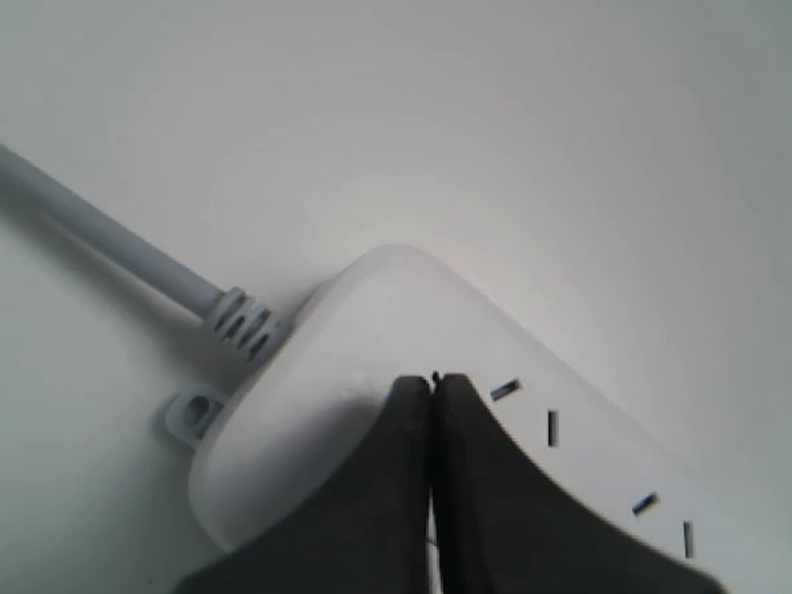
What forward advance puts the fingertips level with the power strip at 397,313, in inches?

0.8

